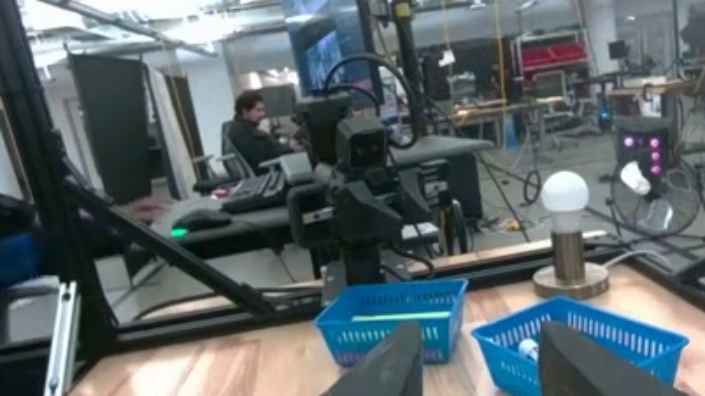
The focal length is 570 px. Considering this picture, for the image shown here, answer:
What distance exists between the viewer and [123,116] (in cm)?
349.5

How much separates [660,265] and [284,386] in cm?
47.9

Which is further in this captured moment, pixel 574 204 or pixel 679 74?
pixel 679 74

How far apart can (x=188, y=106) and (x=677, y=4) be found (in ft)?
11.59

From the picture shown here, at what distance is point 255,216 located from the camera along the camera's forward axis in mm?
1242

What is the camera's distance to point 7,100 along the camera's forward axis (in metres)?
0.72

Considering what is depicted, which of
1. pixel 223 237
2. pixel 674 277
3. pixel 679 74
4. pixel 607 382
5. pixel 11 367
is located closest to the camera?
pixel 607 382

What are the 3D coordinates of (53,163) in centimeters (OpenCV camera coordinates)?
(-35.5, -3.9, 73.6)

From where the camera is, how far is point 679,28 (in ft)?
12.54

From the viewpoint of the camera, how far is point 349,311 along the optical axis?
2.190ft

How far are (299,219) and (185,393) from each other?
0.772 ft

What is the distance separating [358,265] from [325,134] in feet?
0.61

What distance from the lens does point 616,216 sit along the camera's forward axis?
3.40m

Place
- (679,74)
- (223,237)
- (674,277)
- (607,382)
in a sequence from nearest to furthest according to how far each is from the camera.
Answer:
1. (607,382)
2. (674,277)
3. (223,237)
4. (679,74)

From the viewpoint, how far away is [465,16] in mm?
4151

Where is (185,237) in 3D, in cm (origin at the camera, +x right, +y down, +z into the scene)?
(-32.4, 8.0, 116.6)

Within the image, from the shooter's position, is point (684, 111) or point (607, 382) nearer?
point (607, 382)

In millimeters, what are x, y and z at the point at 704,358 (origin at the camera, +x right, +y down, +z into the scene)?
(324, 147, 477)

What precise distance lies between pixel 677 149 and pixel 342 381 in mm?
4489

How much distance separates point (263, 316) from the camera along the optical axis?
2.545 ft

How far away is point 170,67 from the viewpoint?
4.39 m

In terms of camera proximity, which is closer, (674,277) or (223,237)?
(674,277)

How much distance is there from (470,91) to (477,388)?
12.641 ft
